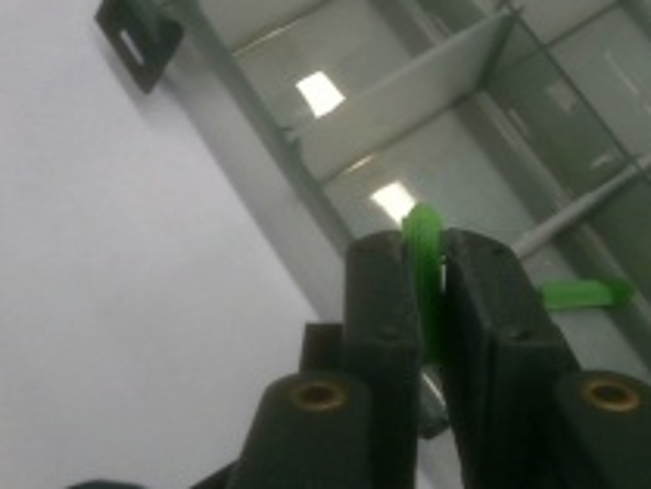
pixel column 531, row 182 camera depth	7 inches
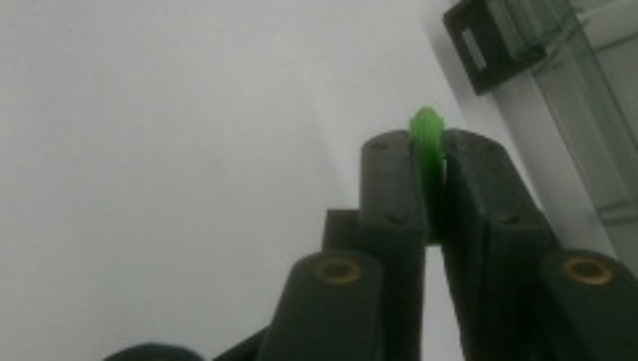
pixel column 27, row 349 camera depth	7 inches
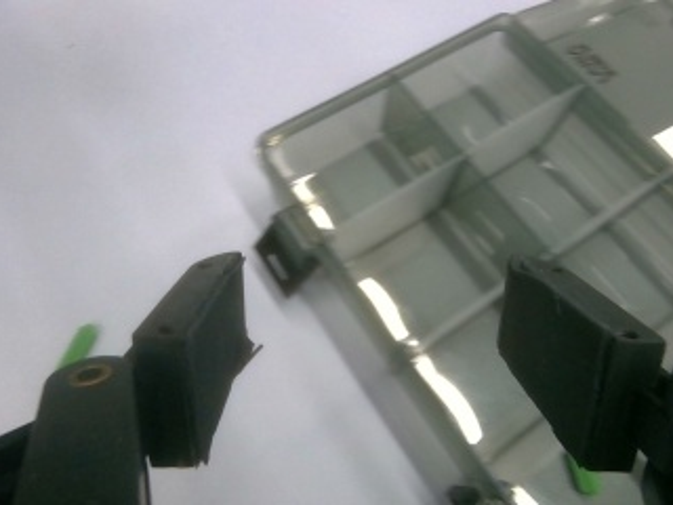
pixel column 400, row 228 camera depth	8 inches
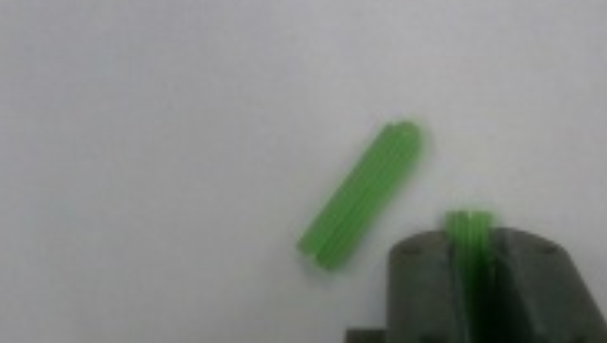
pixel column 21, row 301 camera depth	5 inches
